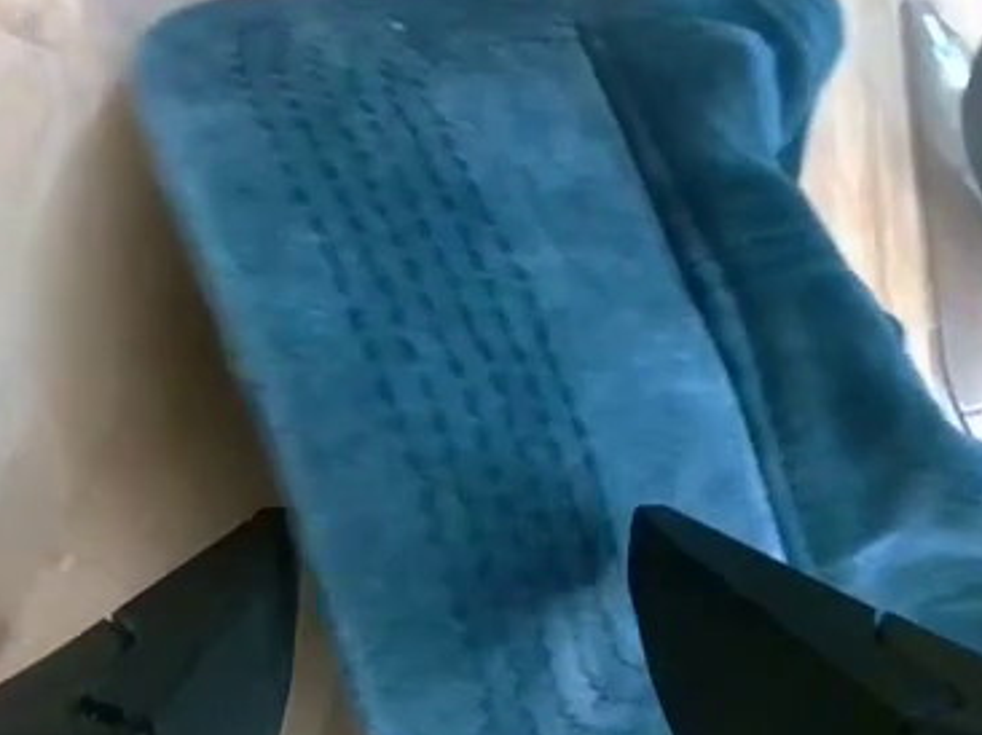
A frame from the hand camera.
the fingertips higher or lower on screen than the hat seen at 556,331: lower
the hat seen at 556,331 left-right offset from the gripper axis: right 1.1cm
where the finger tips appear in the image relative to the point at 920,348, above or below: below
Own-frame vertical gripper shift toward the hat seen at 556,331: up
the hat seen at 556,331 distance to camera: 12.0cm
